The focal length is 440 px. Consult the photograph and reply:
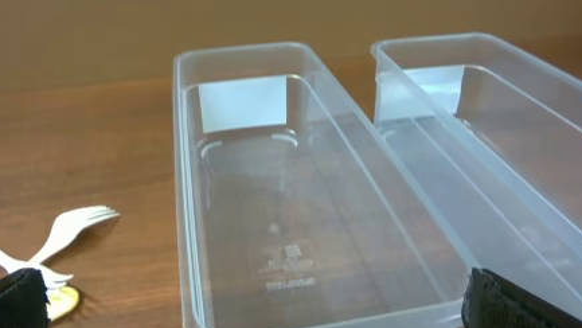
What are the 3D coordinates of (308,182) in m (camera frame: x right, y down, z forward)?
(0.015, 0.016, 0.403)

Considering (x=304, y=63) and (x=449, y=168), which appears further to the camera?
(x=304, y=63)

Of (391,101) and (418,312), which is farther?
(391,101)

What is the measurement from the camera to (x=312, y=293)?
0.998ft

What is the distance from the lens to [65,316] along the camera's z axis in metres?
0.282

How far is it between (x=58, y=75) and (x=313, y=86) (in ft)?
1.203

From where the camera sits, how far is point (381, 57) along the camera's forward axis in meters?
0.404

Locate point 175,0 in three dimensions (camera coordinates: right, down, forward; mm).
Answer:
(-149, -210, 539)

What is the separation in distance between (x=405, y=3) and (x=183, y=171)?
0.488 metres

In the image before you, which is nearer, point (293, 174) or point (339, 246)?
point (339, 246)

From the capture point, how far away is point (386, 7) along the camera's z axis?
618 millimetres

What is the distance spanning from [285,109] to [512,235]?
24.3cm

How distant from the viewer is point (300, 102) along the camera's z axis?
44.6 cm

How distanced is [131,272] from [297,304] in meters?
0.123

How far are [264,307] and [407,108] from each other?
209mm

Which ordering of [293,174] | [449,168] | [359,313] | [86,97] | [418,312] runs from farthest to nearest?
1. [86,97]
2. [293,174]
3. [449,168]
4. [359,313]
5. [418,312]

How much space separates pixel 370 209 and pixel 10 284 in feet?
0.891

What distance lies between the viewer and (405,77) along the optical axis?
1.218ft

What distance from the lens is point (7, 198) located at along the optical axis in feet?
1.239

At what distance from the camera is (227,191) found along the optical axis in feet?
1.282

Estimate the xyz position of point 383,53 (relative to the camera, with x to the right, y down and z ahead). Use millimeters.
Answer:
(85, -102, 402)

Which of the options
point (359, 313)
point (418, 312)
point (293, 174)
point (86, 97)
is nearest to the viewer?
point (418, 312)

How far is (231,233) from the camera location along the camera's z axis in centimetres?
34.9
